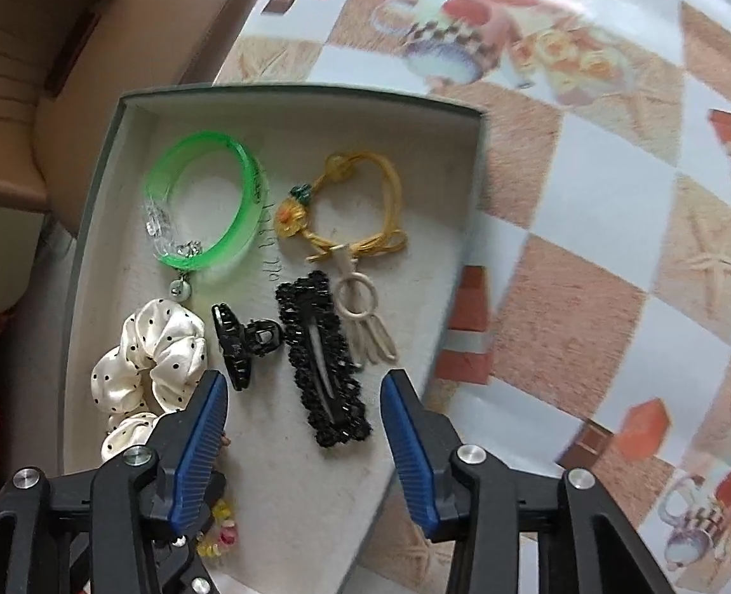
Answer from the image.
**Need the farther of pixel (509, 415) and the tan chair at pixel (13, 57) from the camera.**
tan chair at pixel (13, 57)

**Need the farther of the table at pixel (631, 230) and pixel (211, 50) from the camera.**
pixel (211, 50)

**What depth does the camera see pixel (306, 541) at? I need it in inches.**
7.2

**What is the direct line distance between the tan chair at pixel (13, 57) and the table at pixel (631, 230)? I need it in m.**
0.905

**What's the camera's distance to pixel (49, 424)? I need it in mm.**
1083

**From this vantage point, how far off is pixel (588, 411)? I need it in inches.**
6.0

